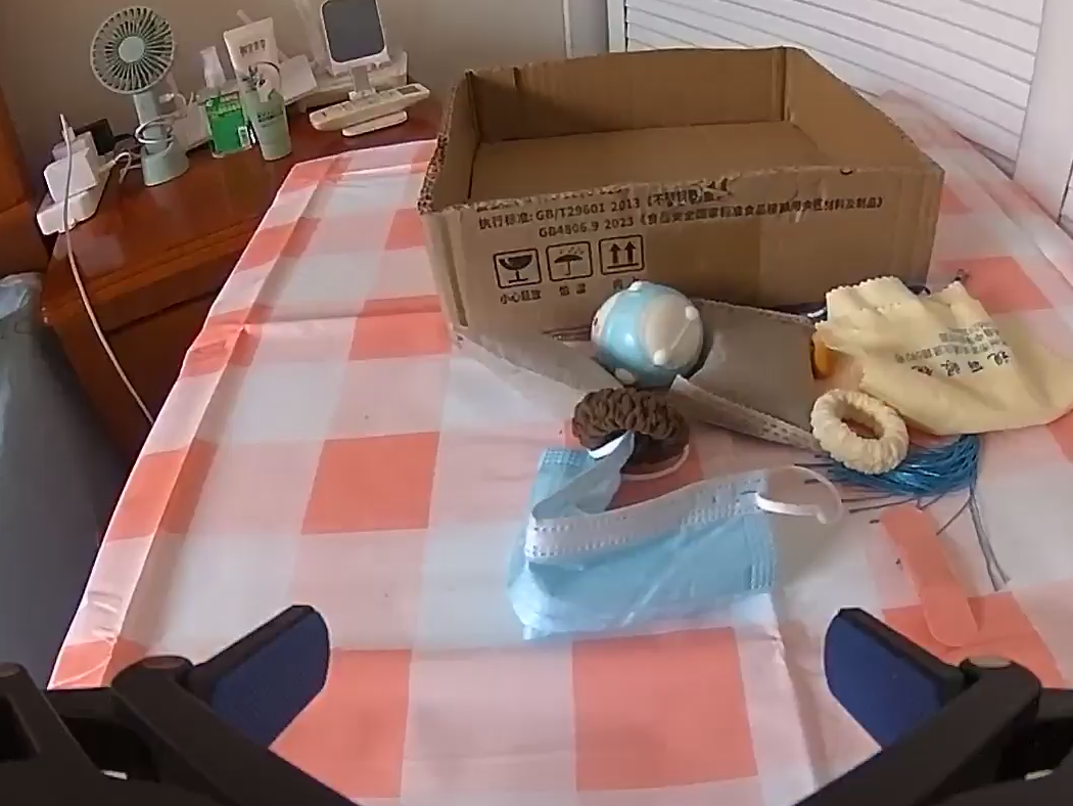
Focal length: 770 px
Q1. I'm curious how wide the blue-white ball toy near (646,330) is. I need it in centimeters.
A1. roughly 4.6 cm

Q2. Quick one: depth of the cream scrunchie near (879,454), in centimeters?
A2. roughly 28.0 cm

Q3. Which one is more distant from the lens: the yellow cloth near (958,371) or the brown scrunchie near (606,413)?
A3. the yellow cloth

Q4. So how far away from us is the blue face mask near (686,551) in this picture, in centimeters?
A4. roughly 23.8 cm

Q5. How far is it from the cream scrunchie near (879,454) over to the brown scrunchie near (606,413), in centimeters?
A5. roughly 10.8 cm

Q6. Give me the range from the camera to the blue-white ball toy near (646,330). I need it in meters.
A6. roughly 0.310 m

